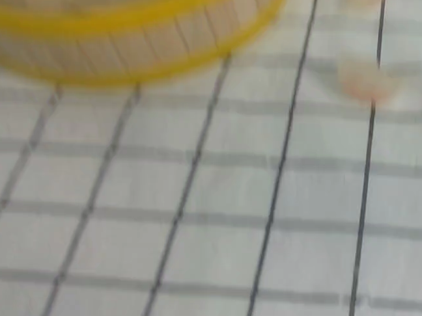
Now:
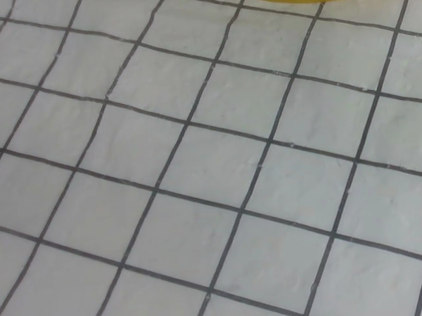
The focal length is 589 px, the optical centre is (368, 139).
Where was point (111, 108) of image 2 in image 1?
out of view
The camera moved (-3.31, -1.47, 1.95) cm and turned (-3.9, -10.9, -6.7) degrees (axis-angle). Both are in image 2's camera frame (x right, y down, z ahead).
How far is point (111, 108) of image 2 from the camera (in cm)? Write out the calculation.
Same point in image 1: out of view, so can't triangulate
Depth ≈ 33.4 cm
